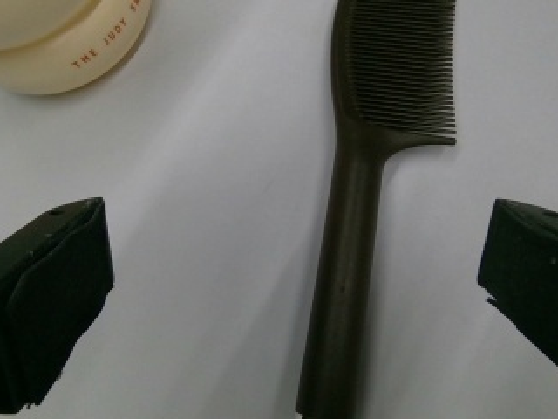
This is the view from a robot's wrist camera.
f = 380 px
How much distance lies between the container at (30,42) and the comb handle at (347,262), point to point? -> around 158 millimeters
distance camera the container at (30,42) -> around 156 millimeters
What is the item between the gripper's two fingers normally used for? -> It is a comb, used for untangling and tidying hair.
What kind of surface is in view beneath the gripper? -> A plain, pale, smooth surface
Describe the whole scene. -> A dark comb with a long handle lies on a plain whitish surface, with its fine teeth towards the top of the view. Part of a cream-coloured round object with reddish lettering shows in the top left corner. Two dark gripper fingers reach in from the left and right edges.
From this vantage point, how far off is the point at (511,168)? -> around 147 millimeters
